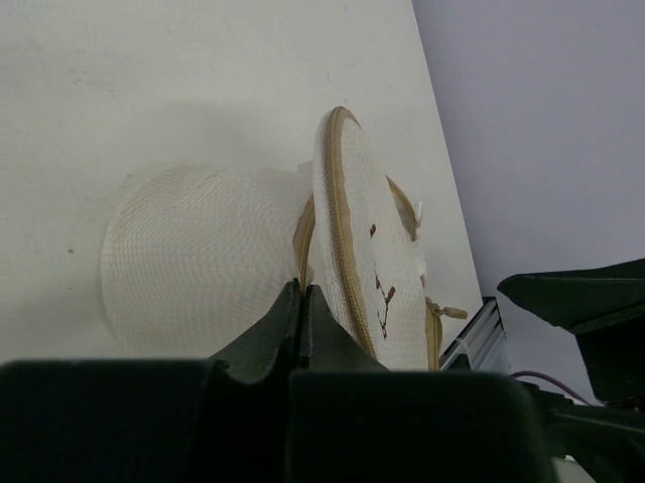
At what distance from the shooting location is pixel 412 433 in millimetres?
30

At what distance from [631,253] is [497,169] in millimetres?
238

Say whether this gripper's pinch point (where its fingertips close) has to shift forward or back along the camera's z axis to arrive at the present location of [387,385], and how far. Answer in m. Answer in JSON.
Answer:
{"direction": "back", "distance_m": 0.117}

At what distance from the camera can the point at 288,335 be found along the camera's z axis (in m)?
0.093

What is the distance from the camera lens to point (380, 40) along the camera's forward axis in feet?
1.816

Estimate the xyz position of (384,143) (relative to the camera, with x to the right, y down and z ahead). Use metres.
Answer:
(0.085, -0.135, 0.526)

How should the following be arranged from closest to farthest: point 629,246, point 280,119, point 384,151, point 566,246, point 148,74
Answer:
point 148,74
point 280,119
point 384,151
point 629,246
point 566,246

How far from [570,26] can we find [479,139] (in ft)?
0.654

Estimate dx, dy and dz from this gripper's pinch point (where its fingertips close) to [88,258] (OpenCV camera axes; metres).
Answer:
(-0.140, -0.009, 0.095)

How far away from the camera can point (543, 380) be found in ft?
2.448

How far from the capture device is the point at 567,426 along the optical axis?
5.85 inches

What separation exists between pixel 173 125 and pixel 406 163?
0.356 m

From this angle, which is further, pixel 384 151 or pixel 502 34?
pixel 502 34

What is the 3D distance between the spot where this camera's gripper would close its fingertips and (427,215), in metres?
0.479

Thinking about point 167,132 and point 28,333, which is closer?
point 28,333

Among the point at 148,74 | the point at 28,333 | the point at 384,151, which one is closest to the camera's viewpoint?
the point at 28,333

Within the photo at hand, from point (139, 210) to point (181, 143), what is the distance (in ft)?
0.236

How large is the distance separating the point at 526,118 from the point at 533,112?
13 mm

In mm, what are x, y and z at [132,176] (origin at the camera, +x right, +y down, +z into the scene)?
(-130, -47, 271)

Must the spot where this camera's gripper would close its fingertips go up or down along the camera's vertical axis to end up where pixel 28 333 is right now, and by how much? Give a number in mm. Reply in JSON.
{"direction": "down", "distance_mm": 32}

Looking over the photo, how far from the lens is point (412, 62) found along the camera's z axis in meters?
0.619

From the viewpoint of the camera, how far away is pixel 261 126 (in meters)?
0.367

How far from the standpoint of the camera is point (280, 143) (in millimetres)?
382

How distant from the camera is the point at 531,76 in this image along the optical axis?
615mm

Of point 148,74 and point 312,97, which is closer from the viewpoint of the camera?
point 148,74

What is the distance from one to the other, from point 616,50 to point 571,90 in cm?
6.6

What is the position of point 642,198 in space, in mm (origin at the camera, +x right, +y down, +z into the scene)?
(472, -67, 572)
